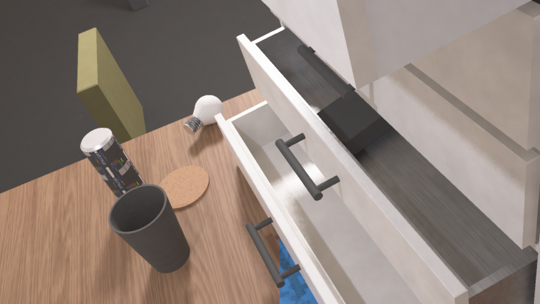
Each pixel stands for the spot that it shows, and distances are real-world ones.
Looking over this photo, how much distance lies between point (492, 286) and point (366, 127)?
27.7 cm

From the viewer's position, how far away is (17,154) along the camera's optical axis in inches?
99.69

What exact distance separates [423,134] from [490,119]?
11.6 cm

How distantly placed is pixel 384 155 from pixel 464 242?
0.505 feet

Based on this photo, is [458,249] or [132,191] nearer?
[458,249]

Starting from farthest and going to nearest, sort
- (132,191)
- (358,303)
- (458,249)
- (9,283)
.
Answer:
(9,283) → (132,191) → (358,303) → (458,249)

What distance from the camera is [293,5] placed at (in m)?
0.279

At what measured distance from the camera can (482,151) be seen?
1.261 feet

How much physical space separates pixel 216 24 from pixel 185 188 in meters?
2.133

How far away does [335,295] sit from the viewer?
572mm

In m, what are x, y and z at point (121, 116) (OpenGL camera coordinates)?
(-0.562, 0.136, -2.026)

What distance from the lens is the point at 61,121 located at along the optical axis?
2627 millimetres

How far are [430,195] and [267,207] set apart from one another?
201 millimetres

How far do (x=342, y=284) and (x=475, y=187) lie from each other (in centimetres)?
28.6

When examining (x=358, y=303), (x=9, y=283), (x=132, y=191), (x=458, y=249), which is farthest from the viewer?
(x=9, y=283)

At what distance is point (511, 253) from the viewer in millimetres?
516

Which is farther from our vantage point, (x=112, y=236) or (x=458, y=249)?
(x=112, y=236)

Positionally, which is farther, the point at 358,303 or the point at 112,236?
the point at 112,236

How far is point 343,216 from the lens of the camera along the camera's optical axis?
74.1 centimetres

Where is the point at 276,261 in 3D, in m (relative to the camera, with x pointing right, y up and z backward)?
(0.009, -0.150, -0.733)

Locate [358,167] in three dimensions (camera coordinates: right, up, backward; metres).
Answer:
(0.086, -0.015, -0.524)

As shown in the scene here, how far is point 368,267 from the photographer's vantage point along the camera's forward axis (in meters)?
0.672

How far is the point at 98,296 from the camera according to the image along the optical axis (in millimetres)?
780
